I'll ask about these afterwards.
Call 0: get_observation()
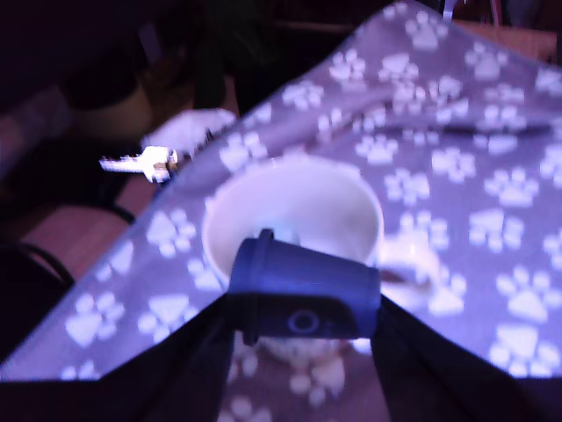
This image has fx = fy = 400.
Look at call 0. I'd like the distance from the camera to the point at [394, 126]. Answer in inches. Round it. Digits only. 13
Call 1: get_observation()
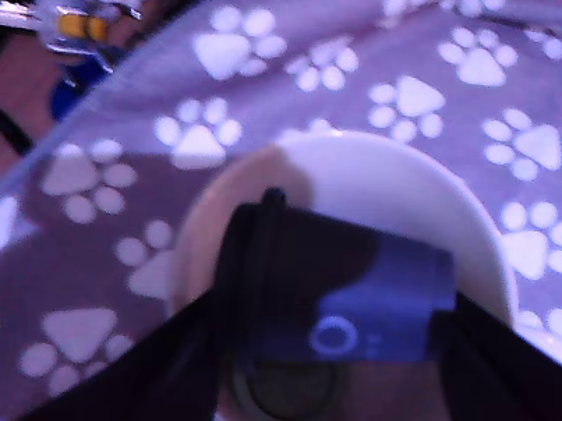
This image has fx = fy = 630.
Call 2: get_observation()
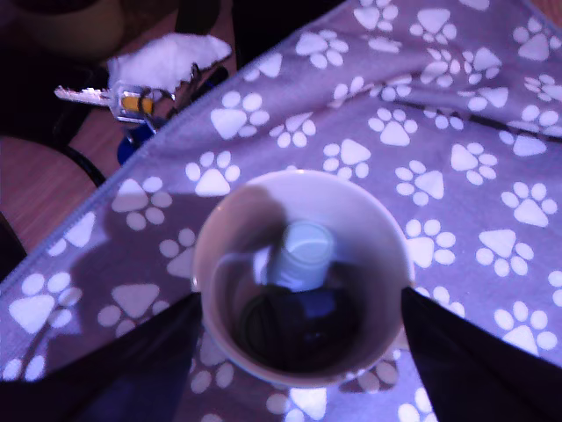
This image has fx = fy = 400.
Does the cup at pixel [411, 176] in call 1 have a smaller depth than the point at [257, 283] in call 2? yes
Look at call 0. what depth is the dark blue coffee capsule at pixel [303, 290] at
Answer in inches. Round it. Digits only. 4
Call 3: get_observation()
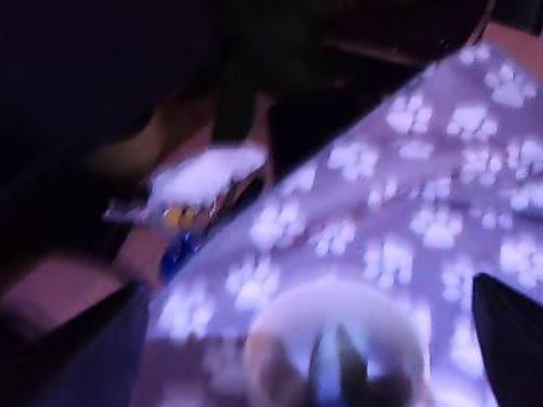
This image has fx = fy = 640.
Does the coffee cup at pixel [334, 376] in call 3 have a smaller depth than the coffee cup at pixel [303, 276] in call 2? no
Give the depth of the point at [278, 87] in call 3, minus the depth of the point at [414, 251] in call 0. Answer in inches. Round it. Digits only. 12
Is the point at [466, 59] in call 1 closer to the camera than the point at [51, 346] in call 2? no
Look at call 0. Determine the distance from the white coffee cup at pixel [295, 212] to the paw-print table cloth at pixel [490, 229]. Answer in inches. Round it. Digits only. 5
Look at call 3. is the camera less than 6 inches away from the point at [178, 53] no
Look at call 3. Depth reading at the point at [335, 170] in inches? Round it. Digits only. 16
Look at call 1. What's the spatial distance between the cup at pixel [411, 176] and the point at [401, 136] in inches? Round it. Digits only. 4
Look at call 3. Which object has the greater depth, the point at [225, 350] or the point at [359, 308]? point at [225, 350]
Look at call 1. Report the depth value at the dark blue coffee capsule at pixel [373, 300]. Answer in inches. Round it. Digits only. 4
